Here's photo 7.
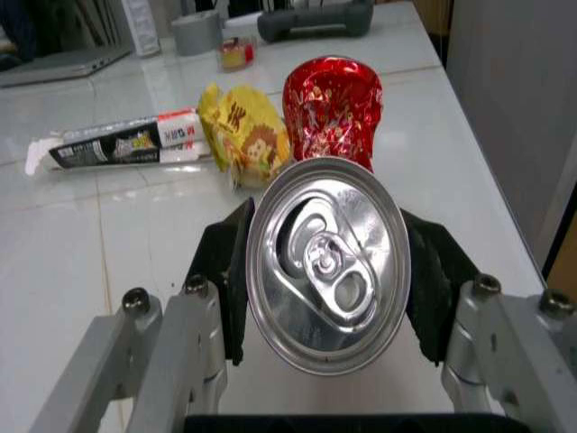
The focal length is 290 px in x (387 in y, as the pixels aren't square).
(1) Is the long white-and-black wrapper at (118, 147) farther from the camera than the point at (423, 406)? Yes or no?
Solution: Yes
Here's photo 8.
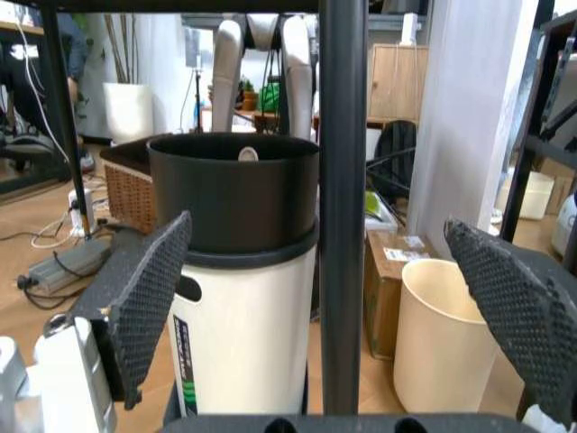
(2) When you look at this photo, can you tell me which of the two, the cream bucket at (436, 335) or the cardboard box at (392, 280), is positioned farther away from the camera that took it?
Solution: The cardboard box
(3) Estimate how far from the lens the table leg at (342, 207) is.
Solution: 0.270 meters
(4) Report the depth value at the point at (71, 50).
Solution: 2.494 meters
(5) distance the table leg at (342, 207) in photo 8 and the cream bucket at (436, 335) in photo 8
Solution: 0.442 meters
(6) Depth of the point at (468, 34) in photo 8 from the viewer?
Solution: 0.767 meters
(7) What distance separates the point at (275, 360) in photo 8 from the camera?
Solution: 0.337 meters
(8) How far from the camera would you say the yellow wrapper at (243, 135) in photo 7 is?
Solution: 0.230 meters
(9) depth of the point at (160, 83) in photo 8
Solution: 2.789 meters
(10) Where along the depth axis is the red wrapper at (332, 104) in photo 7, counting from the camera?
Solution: 0.132 meters
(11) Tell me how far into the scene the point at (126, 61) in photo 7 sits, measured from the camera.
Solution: 0.635 meters
